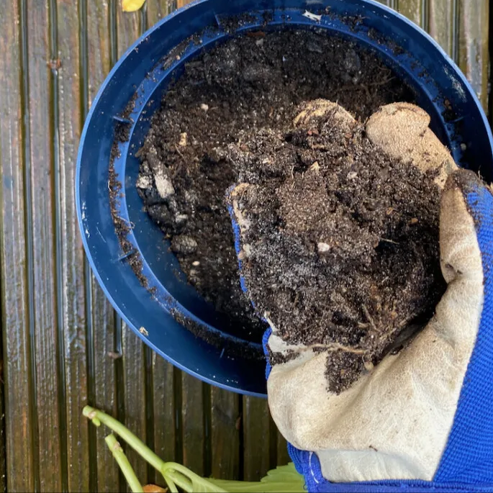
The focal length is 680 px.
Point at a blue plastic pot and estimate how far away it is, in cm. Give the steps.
Location: (128, 129)
Endpoints: (103, 285), (387, 8)
Size in the image = sqrt((387 - 103)^2 + (285 - 8)^2) = 397 px
True size: about 18.9 cm
Distance from the camera = focal length * true size / size in the image = 680 * 18.9 / 397 = 32.4 cm
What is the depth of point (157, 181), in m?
0.33
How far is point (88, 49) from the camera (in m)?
0.38
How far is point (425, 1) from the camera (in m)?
0.37
